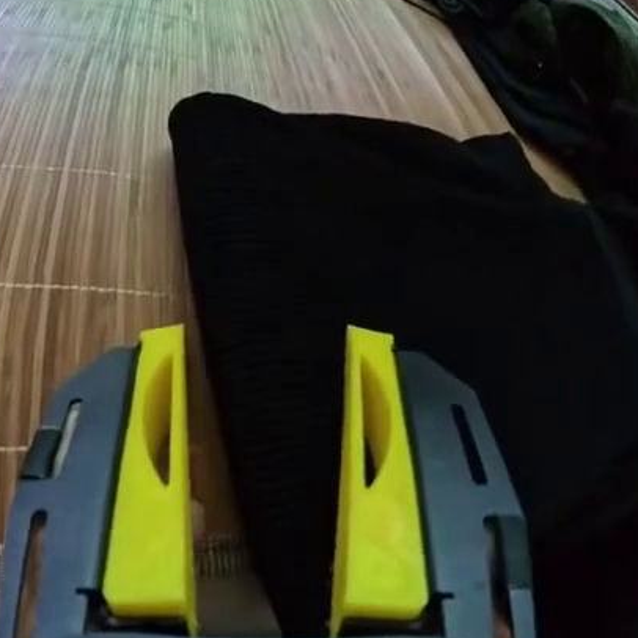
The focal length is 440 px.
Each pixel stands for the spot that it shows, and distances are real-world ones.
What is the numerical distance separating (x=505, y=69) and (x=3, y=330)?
90.8cm

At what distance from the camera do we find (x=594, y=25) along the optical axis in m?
0.62

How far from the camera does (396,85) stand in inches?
19.60

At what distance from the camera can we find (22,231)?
197mm

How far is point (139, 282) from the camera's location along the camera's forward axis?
0.718 ft

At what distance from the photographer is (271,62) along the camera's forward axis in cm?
38.9

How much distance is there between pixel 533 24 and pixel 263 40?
26.72 inches

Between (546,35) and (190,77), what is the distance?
780 millimetres

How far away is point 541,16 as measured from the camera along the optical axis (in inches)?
29.24

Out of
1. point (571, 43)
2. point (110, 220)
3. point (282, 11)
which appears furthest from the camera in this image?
point (571, 43)

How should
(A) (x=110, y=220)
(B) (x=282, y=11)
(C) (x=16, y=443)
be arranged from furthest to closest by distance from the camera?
(B) (x=282, y=11) → (A) (x=110, y=220) → (C) (x=16, y=443)

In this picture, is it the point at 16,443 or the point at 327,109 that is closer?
the point at 16,443

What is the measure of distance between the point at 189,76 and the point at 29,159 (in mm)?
161

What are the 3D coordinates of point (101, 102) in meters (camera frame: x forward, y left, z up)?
(0.264, 0.146, 0.152)

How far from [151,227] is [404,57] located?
0.51m

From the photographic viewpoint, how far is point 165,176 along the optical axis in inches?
10.25

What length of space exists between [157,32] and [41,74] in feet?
0.42

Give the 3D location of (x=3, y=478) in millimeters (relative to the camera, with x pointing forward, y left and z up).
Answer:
(145, 128, -65)

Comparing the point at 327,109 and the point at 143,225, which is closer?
the point at 143,225

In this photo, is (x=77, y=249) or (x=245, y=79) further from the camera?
(x=245, y=79)

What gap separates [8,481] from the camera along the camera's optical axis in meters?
0.15

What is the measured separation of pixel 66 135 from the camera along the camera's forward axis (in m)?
0.24

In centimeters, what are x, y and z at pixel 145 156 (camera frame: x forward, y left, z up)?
(26.0, 10.8, 10.6)
